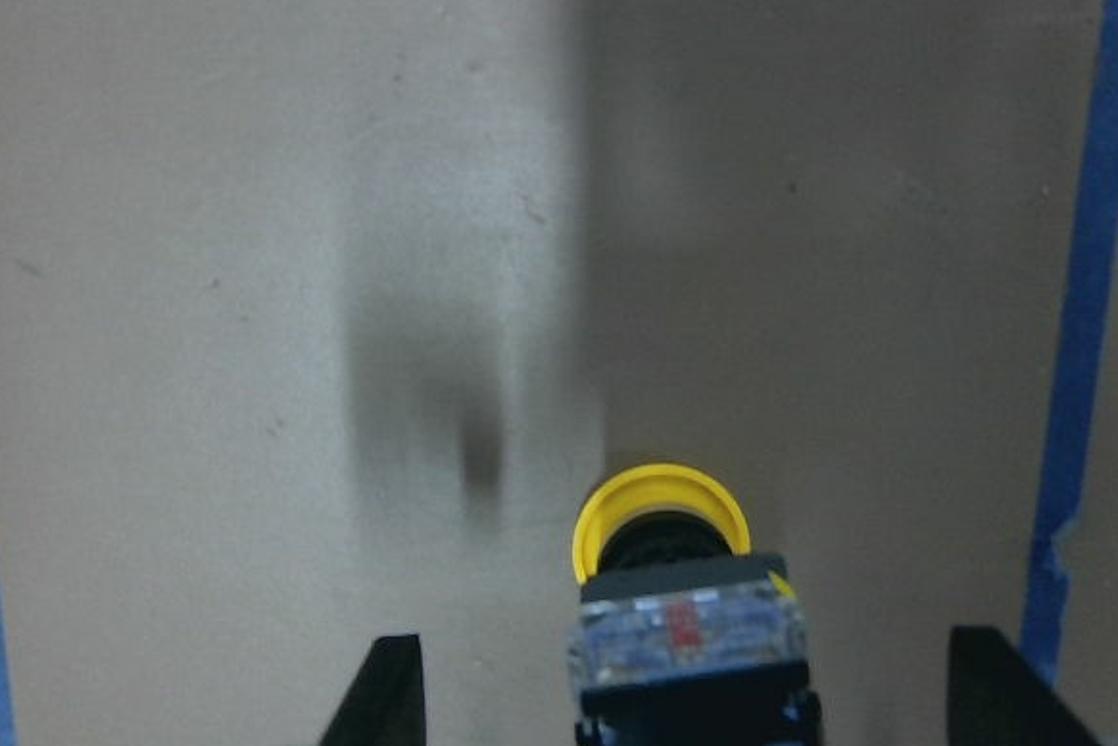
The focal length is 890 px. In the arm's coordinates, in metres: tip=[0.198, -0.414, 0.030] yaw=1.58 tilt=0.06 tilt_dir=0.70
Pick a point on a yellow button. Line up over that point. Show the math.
Yellow button: at (675, 606)
Where the gripper would land: (679, 652)
Offset right in the image ≈ -0.003 m
Offset up in the image ≈ 0.020 m
Image right, in the arm's axes = (cos(yaw), sin(yaw)) = (cos(1.58), sin(1.58)) = (-0.009, 1.000)
Image up, in the arm's axes = (-sin(yaw), cos(yaw)) = (-1.000, -0.009)
Move = offset right × image right + offset up × image up = -0.003 × (-0.009, 1.000) + 0.020 × (-1.000, -0.009) = (-0.020, -0.003) m
Goal = tip + move = (0.198, -0.414) + (-0.020, -0.003) = (0.178, -0.417) m
Distance to move = √((-0.020)² + (-0.003)²) = 0.02022 m
Lined up before the move (within 0.02 m)? 0.02022 ≥ 0.02, so no
